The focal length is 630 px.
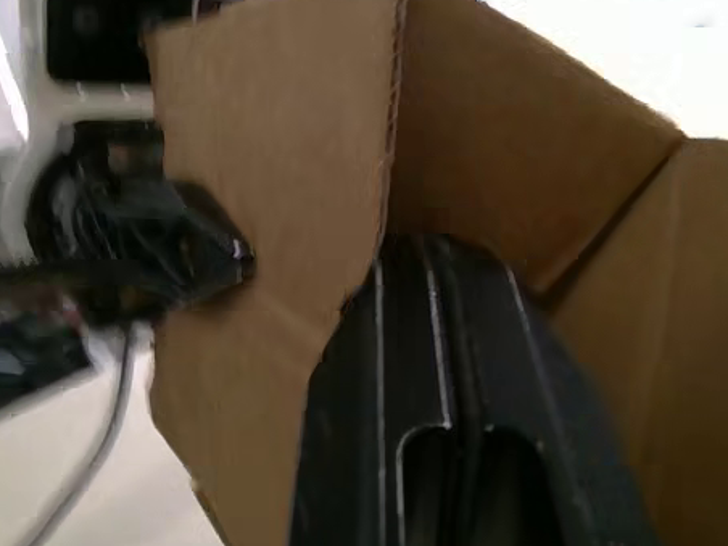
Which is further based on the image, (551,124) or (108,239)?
(108,239)

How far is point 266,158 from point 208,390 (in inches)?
2.46

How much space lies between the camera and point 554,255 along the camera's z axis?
4.06 inches

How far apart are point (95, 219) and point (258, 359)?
0.07 meters

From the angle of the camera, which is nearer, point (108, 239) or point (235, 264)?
point (235, 264)

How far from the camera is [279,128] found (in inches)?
3.99

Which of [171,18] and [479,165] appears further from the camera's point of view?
[171,18]

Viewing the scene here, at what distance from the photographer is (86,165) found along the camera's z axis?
0.569 ft

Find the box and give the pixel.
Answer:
[727,332]

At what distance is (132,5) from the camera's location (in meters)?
0.18

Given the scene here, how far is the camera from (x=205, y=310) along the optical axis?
0.467 ft

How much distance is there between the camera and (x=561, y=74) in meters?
0.09

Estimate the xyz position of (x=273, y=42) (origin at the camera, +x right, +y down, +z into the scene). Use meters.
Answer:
(-0.015, -0.037, 0.099)

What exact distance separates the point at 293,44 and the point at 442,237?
1.45 inches

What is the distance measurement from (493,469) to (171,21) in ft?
0.56

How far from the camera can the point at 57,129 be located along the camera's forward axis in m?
0.18

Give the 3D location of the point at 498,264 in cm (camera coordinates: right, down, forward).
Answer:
(1.8, -0.1, 8.3)

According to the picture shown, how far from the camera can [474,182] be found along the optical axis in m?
0.10
